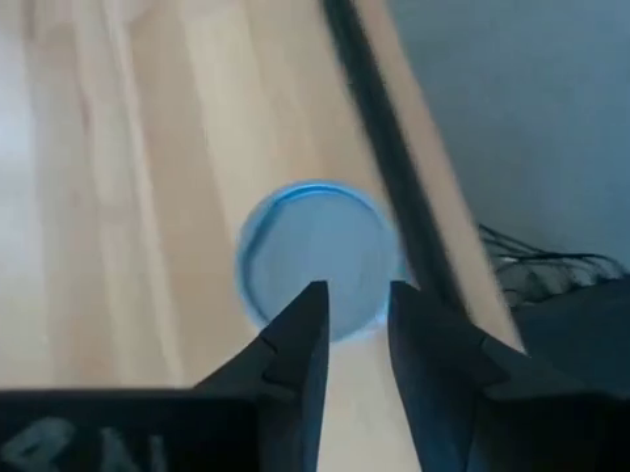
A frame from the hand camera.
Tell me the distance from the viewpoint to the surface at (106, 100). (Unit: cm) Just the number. 32.2
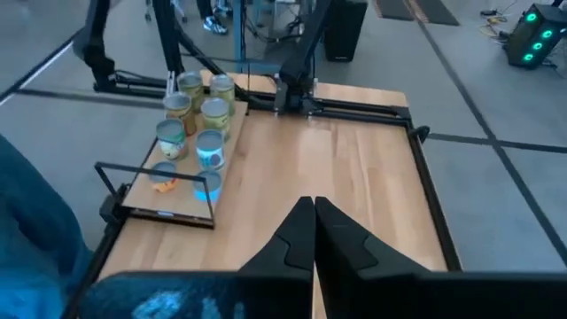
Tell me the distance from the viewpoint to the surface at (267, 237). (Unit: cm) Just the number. 63.6
